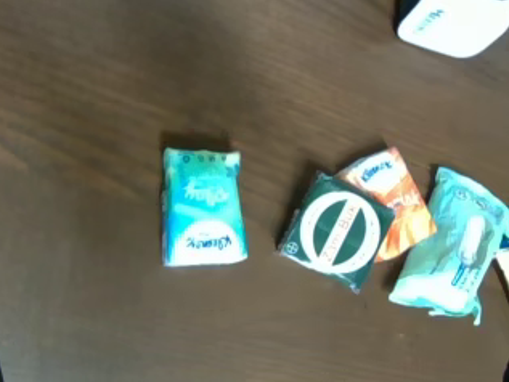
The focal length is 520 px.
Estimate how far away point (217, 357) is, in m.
0.348
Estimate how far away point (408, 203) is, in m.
0.390
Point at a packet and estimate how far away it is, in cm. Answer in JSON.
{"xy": [379, 175], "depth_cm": 38.9}
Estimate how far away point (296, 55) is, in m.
0.422
